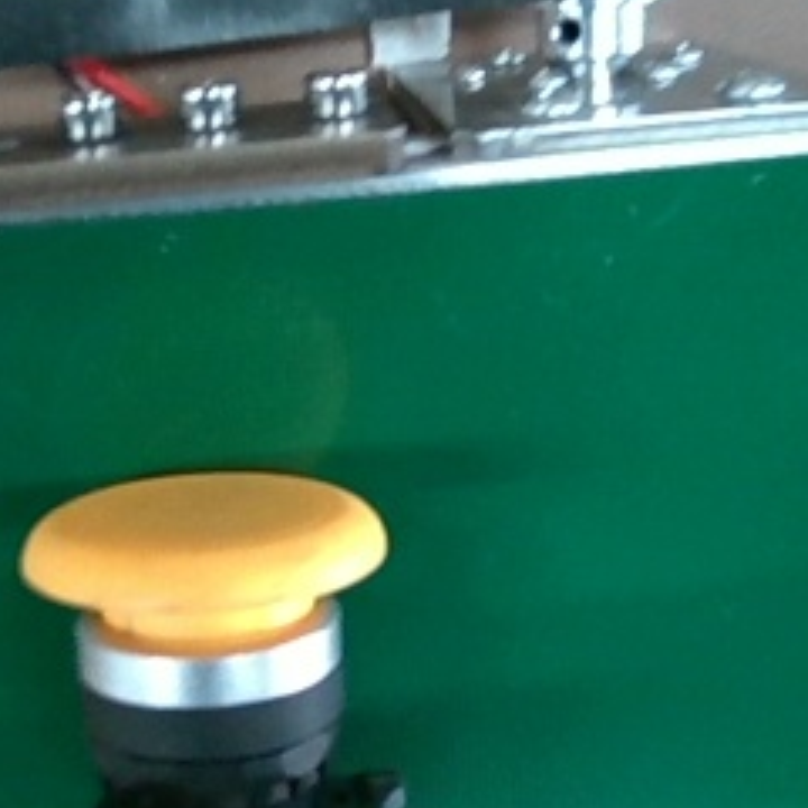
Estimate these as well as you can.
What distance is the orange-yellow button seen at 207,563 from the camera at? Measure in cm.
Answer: approximately 13cm
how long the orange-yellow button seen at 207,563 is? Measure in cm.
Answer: approximately 4cm
